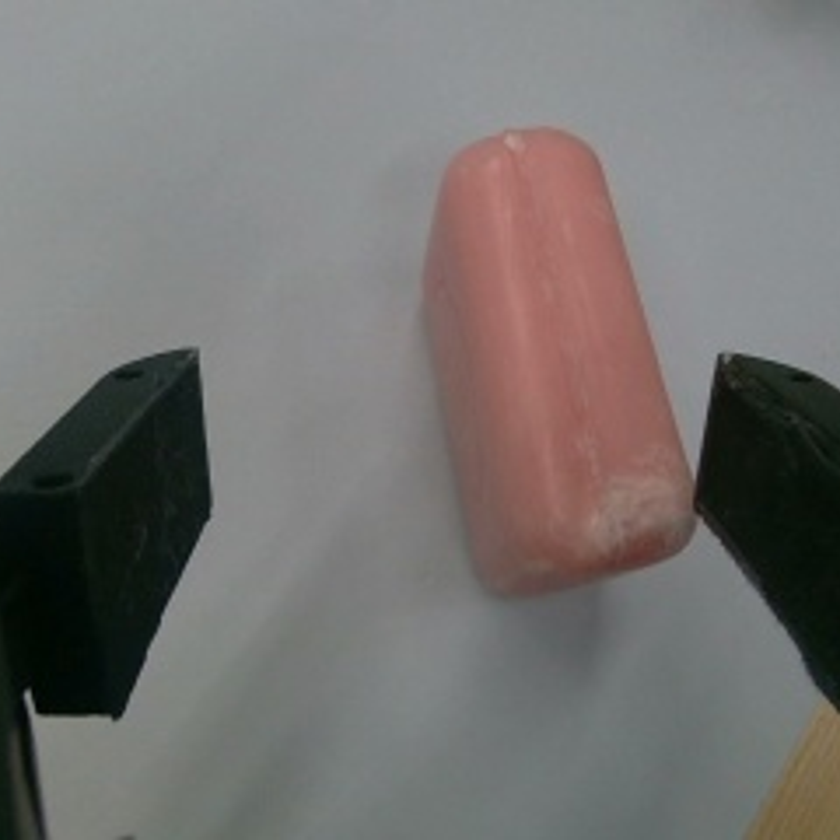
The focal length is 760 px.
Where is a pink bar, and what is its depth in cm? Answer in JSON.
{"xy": [568, 453], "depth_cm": 11.6}
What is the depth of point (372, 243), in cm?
18.6
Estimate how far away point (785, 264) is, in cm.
19.2
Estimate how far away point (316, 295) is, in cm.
18.0
